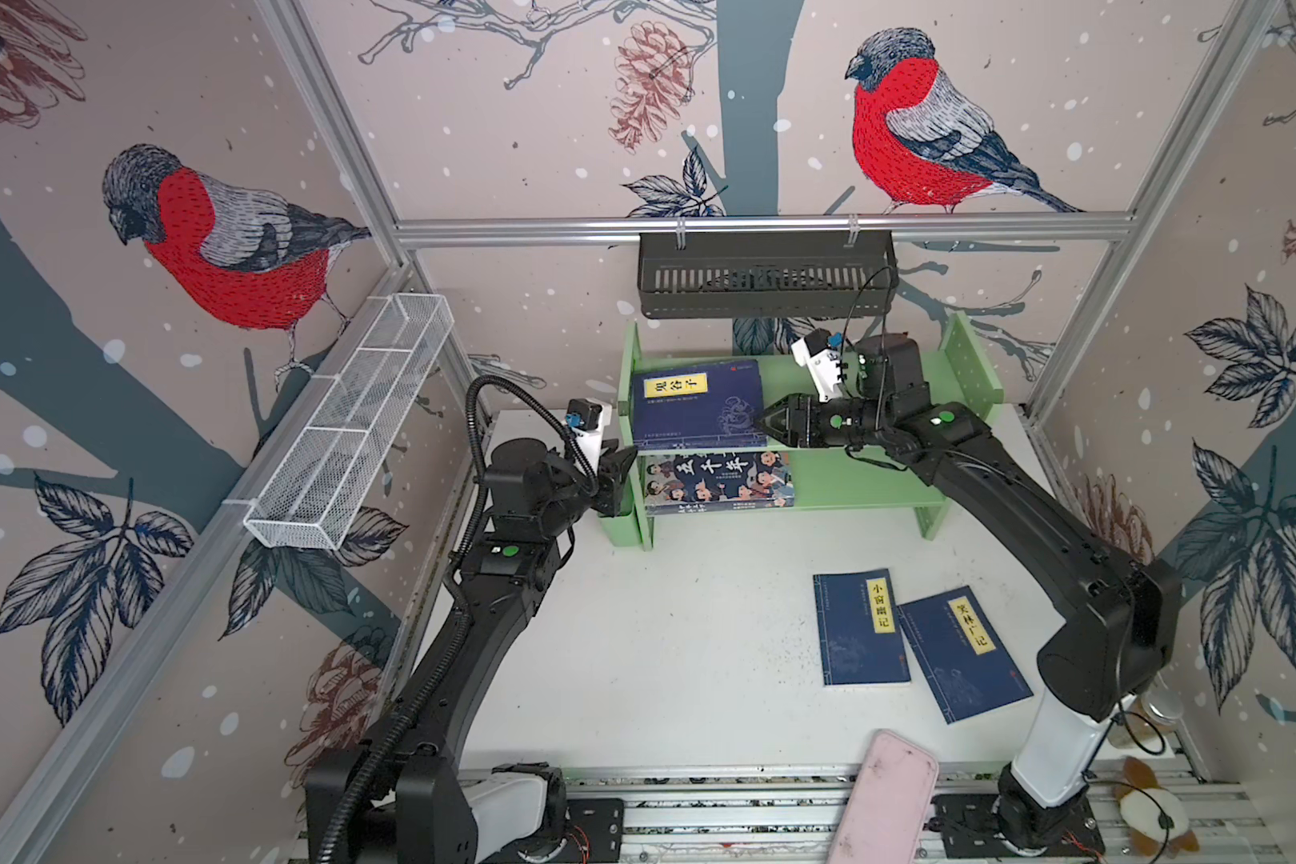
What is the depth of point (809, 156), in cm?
89.1
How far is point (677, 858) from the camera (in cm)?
72.5
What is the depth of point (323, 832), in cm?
39.4
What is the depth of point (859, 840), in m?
0.715
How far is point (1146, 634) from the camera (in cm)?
48.6
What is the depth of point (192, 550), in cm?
60.0
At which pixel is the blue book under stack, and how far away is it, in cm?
(862, 633), 91.2 cm
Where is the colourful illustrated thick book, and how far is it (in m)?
(747, 479), 0.927 m
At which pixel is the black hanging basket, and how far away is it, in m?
(682, 275), 0.950 m
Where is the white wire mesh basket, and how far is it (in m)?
(322, 478), 0.724 m
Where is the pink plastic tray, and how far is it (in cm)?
(884, 814), 73.8 cm
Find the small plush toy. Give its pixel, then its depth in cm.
(1140, 817), 72.8 cm
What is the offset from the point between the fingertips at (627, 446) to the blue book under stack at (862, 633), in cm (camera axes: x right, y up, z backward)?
34.7, -28.9, -11.8
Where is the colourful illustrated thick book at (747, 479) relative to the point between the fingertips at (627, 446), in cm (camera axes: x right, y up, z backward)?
16.8, -4.9, -13.3
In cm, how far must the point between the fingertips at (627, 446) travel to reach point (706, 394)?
13.7
